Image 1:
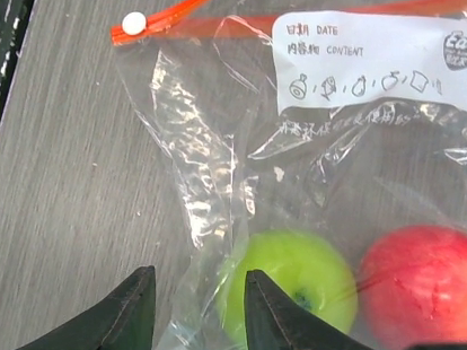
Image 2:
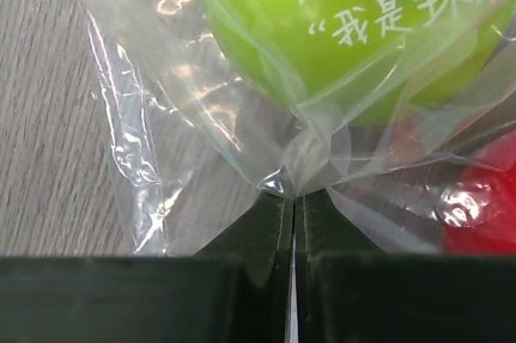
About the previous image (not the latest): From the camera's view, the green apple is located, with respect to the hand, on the right.
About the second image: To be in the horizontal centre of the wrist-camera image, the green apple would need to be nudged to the left.
